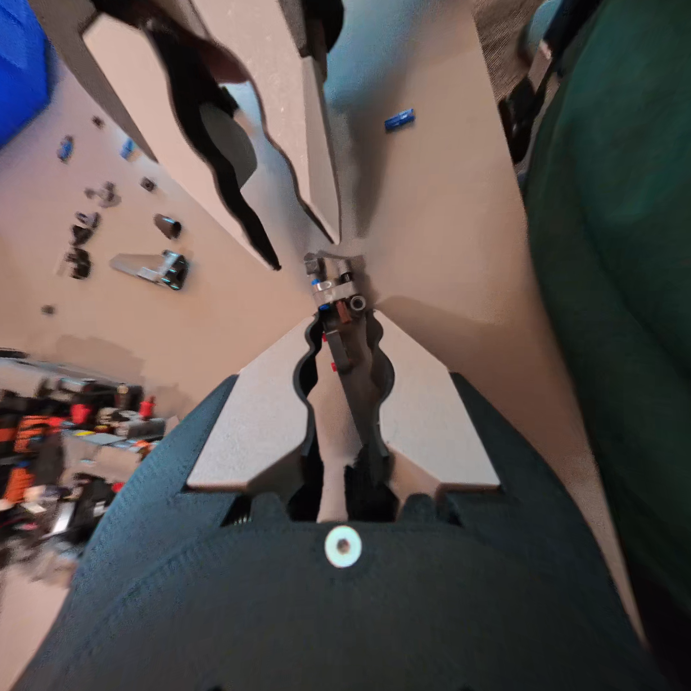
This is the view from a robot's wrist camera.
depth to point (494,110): 145 millimetres
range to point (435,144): 154 millimetres
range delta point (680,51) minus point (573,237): -35 millimetres
